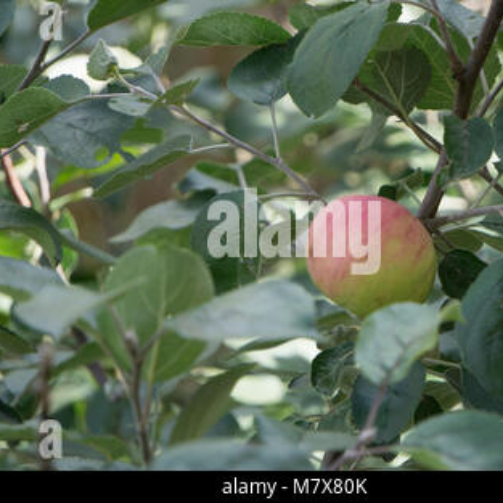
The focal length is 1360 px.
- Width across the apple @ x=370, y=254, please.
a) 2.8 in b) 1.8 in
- a
